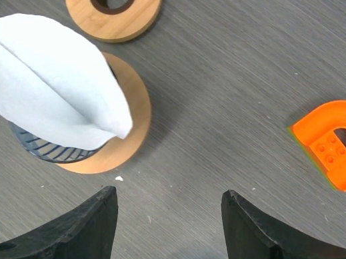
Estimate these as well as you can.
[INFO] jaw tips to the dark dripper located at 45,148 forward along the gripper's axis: 7.5 centimeters
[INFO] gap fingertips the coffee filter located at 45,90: 10.7 centimeters
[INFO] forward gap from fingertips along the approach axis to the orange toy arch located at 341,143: 14.1 centimeters
